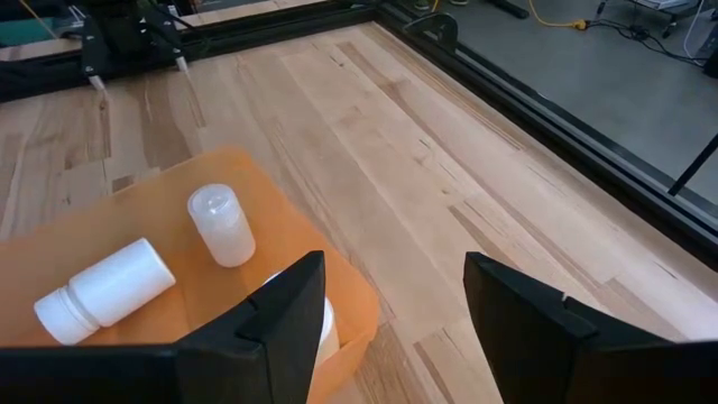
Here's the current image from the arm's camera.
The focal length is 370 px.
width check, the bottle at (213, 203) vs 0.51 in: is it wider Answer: yes
